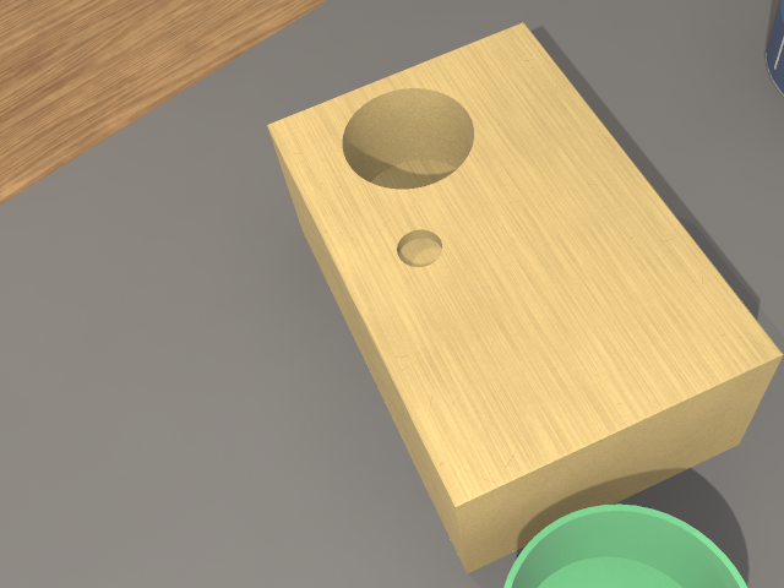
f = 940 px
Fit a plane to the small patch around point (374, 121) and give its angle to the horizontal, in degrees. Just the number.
90
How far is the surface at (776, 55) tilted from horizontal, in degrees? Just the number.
90
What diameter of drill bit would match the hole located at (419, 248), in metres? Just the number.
0.012
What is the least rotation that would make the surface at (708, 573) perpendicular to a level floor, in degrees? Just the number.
1
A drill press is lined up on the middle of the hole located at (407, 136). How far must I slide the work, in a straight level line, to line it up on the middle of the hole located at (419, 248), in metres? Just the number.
0.040
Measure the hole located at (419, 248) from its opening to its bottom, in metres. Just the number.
0.004
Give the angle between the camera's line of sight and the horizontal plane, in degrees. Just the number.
57
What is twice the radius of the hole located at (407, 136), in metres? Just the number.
0.039
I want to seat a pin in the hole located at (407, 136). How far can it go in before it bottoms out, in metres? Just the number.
0.034
